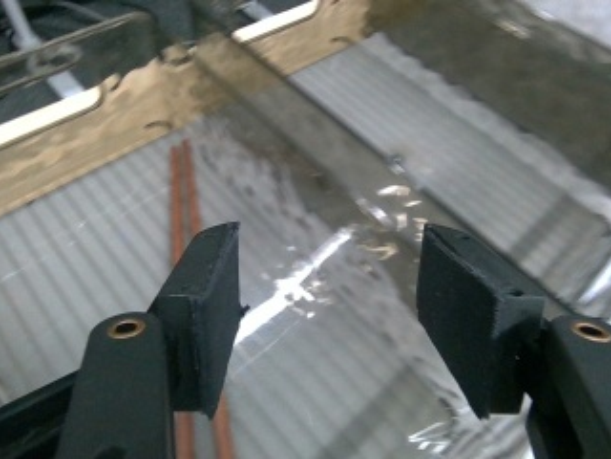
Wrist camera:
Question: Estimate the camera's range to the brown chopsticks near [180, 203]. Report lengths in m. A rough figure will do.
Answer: About 0.24 meters

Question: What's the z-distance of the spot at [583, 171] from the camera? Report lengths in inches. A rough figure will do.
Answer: About 11 inches

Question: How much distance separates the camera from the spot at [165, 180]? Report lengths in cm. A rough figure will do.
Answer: About 25 centimeters

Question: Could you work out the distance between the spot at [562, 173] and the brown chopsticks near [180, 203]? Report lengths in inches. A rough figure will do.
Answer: About 10 inches

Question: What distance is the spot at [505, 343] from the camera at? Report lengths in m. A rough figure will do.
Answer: About 0.07 meters

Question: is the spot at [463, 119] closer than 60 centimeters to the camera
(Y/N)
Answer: Y

